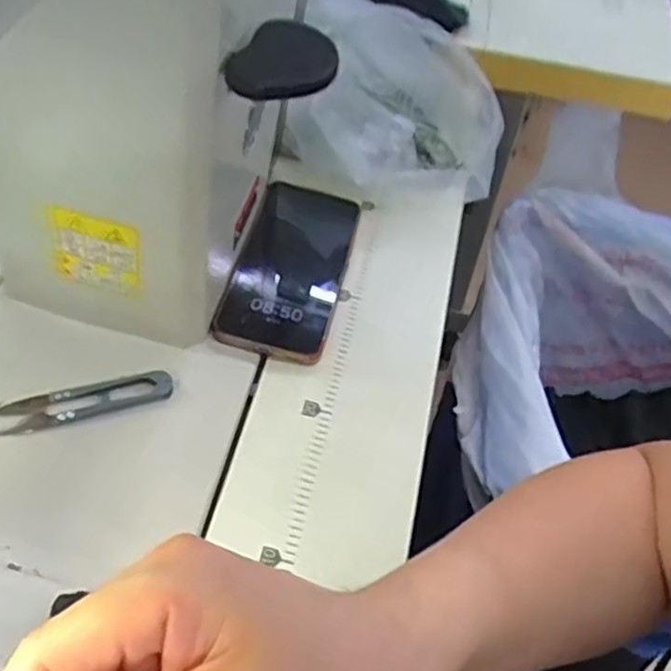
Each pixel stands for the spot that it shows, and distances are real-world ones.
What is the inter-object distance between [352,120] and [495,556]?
0.37 m

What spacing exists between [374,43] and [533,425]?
34.8 cm

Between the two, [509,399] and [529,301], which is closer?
[509,399]

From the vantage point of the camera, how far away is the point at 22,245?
16.11 inches

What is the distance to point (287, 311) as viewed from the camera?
1.582 feet

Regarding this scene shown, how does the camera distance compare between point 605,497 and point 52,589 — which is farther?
point 52,589

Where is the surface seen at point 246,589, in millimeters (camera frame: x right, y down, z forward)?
(-25, 72, 198)

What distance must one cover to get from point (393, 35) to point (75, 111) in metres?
0.29

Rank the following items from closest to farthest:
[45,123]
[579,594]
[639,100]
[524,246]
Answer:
[579,594], [45,123], [639,100], [524,246]

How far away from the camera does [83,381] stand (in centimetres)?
44.6

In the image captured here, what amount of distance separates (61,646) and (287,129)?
45.2 centimetres

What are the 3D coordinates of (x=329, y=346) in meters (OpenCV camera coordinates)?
(-0.004, 0.007, 0.479)

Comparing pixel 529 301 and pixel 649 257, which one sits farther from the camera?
pixel 649 257

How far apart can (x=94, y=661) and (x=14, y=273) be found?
1.022 ft

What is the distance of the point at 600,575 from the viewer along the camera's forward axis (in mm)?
300

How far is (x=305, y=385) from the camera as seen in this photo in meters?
0.46

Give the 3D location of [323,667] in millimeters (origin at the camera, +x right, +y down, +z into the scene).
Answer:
(-3, 94, 198)

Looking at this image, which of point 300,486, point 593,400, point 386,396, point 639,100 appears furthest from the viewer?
point 593,400

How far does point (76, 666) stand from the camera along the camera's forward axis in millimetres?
184

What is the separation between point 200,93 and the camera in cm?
31.8

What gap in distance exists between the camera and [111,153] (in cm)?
33.9

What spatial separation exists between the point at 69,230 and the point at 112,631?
0.26 m

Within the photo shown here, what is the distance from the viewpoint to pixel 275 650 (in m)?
0.19
